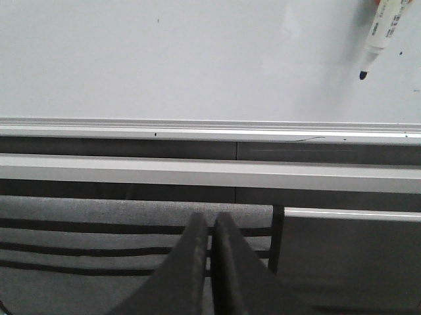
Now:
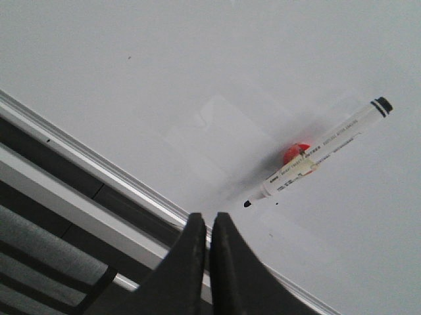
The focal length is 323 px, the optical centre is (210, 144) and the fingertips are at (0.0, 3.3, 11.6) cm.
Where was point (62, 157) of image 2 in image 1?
[179, 140]
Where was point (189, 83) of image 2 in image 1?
out of view
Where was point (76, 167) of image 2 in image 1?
[200, 141]
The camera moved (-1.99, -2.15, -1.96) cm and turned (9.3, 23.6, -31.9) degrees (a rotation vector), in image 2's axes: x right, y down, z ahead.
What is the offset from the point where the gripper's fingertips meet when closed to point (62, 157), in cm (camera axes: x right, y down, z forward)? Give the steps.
In image 1: (179, 140)
Lens distortion: small, but the shift is too small to rely on once the turn is undone
Depth ≈ 27.8 cm
Right of the camera = (x − centre x) × depth / focal length = (62 − 210) × 27.8 / 323 = -12.7 cm
Down from the camera = (y − centre y) × depth / focal length = (157 − 144) × 27.8 / 323 = 1.1 cm
Offset = (right, down, depth) − fingertips = (-12.7, 1.1, 27.8) − (0.0, 3.3, 11.6) = (-12.7, -2.2, 16.2) cm
Is that point where the fingertips would close? no
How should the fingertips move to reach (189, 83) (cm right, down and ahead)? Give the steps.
In image 1: out of view, so can't triangulate
Depth ≈ 25.2 cm
Right of the camera = (x − centre x) × depth / focal length = (189 − 210) × 25.2 / 323 = -1.6 cm
Down from the camera = (y − centre y) × depth / focal length = (83 − 144) × 25.2 / 323 = -4.8 cm
Offset = (right, down, depth) − fingertips = (-1.6, -4.8, 25.2) − (0.0, 3.3, 11.6) = (-1.6, -8.1, 13.6) cm
Is that point where the fingertips would close? no
